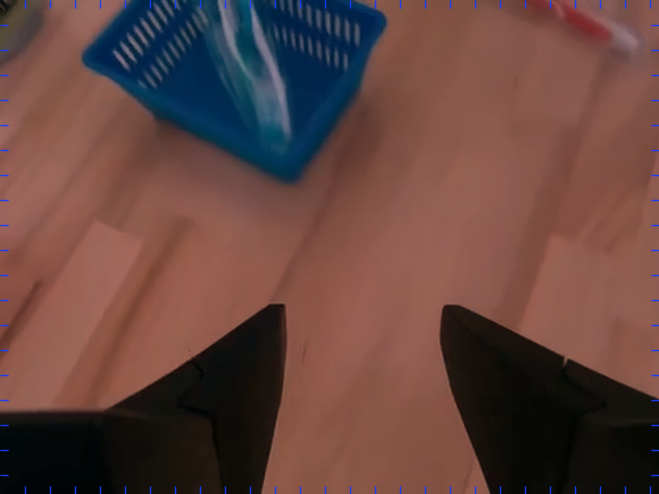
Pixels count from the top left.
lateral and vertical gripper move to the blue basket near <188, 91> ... 4.3 inches left / 2.2 inches up
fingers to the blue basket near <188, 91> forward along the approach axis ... 9.4 inches
